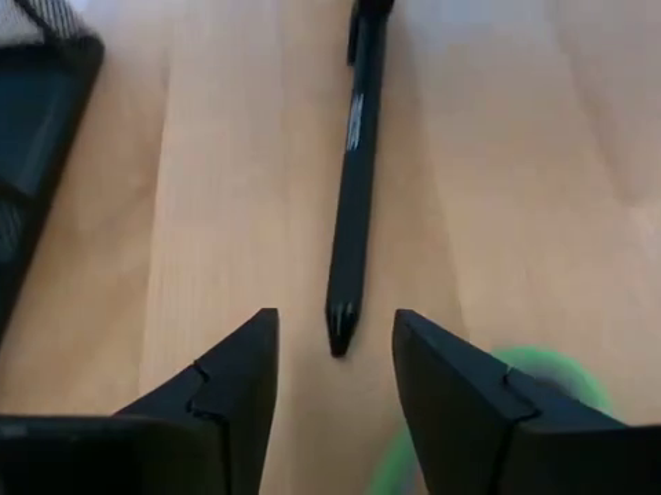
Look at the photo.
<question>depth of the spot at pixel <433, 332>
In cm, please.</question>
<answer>9.1 cm or so.</answer>
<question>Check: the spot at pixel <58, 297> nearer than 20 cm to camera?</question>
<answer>yes</answer>
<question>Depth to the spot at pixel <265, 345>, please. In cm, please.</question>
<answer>Estimated at 8.1 cm.</answer>
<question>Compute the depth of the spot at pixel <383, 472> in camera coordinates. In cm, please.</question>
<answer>It's about 10.6 cm away.</answer>
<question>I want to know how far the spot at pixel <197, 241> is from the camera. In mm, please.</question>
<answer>I'd say 138 mm.</answer>
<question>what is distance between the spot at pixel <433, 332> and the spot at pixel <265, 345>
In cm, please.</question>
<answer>Just about 3.4 cm.</answer>
